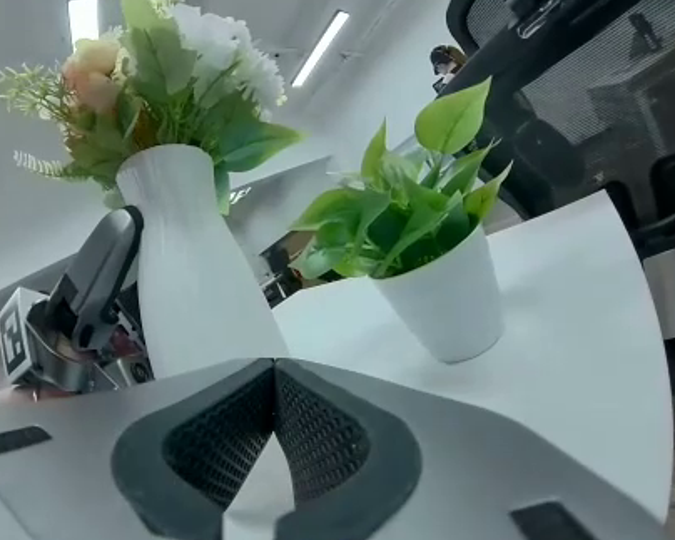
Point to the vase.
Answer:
[187,268]

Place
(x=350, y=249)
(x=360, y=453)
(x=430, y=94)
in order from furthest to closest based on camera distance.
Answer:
1. (x=430, y=94)
2. (x=350, y=249)
3. (x=360, y=453)

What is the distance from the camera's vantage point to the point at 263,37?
7.469 feet

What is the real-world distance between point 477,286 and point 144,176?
9.90 inches

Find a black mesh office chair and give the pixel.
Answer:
(622, 66)

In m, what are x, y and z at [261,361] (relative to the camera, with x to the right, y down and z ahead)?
(-0.030, 0.038, 0.099)

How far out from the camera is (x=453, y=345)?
0.683 feet

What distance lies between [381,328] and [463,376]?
0.529 ft

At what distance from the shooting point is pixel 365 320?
0.41 m

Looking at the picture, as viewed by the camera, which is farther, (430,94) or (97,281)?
(430,94)

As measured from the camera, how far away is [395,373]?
0.25 meters

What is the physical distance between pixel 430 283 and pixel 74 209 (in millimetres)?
3923

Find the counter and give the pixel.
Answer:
(572,320)

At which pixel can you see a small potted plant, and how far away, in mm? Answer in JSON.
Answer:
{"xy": [430, 251], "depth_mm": 193}

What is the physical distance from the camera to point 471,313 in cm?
19.6

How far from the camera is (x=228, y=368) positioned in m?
0.09

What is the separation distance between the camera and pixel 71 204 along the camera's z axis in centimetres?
202.4

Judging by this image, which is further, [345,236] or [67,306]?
[345,236]

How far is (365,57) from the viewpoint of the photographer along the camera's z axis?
3396 millimetres

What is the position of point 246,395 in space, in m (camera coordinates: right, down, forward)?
(-0.030, 0.045, 0.082)

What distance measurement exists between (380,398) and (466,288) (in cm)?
13.9
